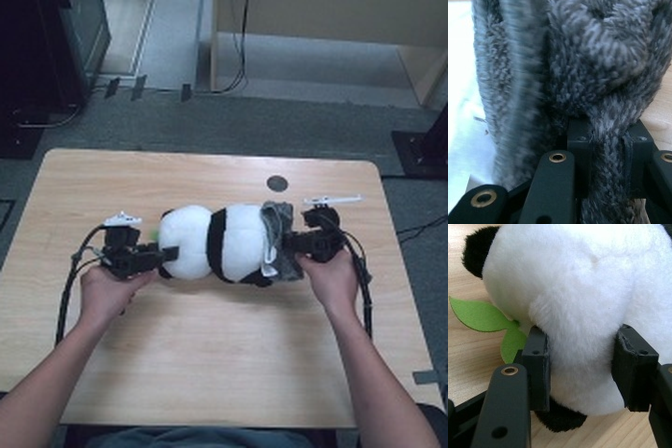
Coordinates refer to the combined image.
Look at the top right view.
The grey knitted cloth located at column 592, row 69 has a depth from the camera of 81 mm.
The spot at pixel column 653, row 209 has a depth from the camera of 69 mm.
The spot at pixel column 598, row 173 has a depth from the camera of 83 mm.
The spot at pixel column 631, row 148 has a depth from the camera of 75 mm.
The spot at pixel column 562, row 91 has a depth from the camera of 91 mm.
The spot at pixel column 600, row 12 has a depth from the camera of 82 mm.
